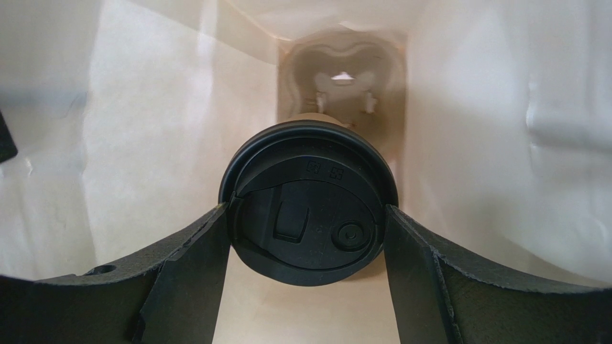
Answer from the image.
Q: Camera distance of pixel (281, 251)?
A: 5.7 inches
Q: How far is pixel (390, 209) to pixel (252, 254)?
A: 2.6 inches
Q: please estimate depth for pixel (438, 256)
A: 3.4 inches
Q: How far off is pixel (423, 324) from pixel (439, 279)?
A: 0.8 inches
